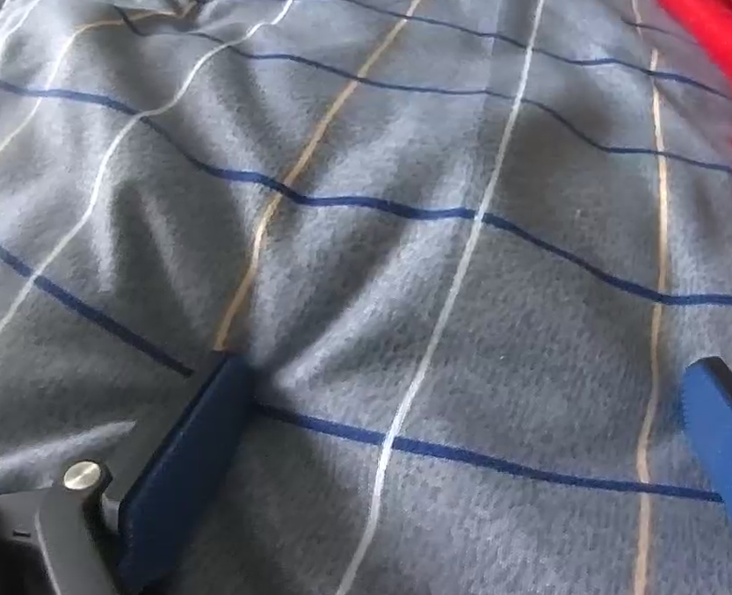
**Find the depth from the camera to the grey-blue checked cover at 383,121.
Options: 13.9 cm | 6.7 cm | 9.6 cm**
13.9 cm

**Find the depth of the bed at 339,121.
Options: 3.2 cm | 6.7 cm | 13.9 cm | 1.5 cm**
13.9 cm

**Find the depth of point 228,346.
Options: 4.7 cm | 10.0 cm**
10.0 cm

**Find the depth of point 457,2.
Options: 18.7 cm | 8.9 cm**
18.7 cm

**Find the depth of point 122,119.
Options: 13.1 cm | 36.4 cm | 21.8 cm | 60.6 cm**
13.1 cm

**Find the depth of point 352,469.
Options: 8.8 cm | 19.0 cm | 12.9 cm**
8.8 cm

